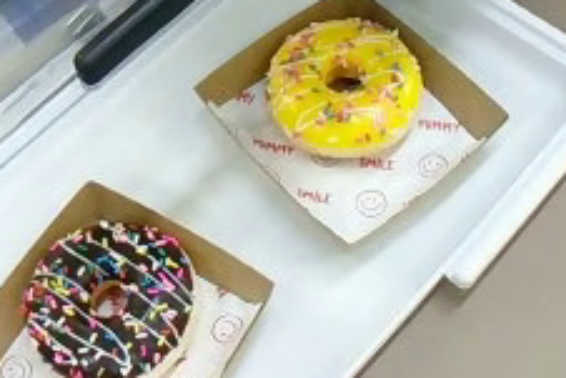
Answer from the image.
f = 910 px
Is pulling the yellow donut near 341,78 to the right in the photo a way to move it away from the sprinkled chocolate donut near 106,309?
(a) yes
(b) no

(a)

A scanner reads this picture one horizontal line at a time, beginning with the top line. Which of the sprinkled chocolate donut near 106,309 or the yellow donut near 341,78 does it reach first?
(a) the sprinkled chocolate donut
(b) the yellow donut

(b)

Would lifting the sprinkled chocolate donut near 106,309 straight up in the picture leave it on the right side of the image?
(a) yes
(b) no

(b)

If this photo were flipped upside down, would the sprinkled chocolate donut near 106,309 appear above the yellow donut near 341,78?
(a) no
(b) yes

(b)

